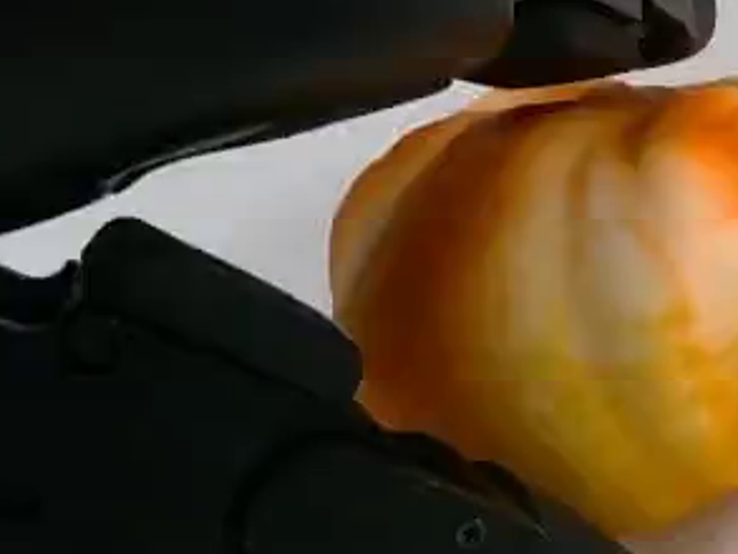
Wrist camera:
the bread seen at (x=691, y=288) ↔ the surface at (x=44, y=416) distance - 7.3 centimeters
